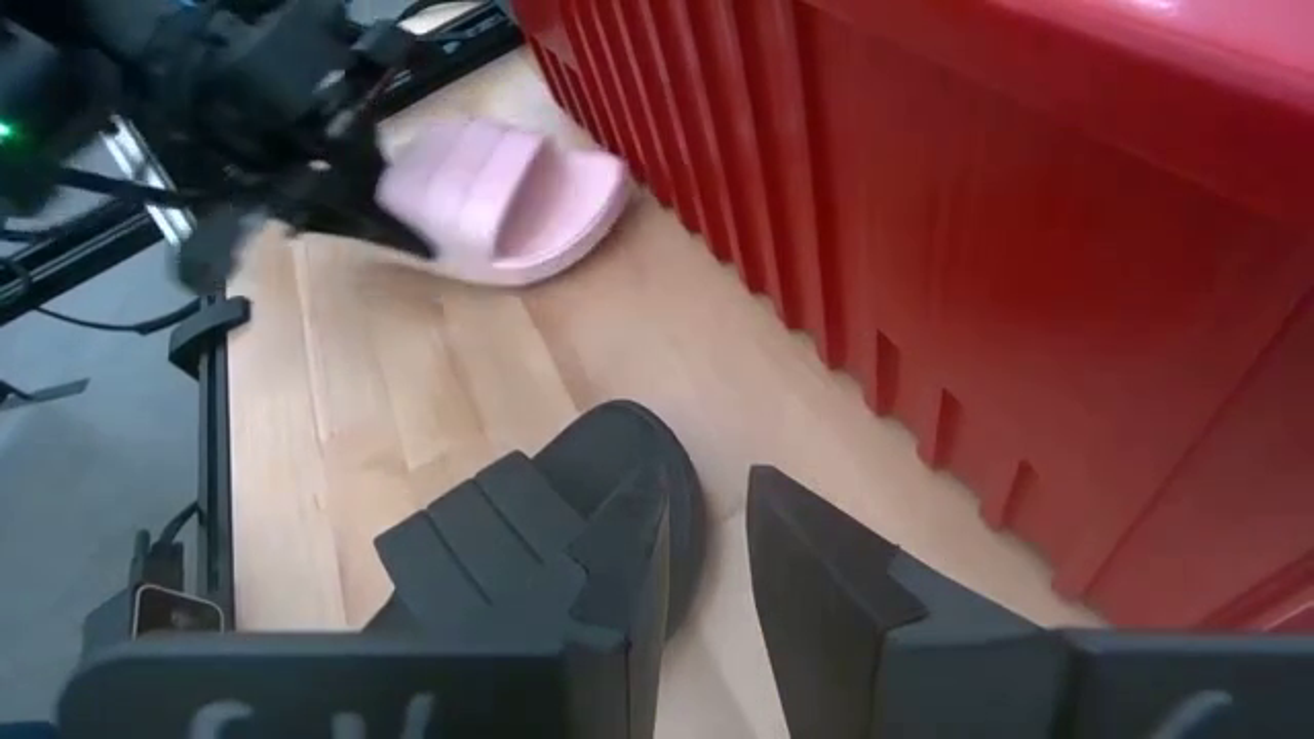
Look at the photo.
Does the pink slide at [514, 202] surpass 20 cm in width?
No
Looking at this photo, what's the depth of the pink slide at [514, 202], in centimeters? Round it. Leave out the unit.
38
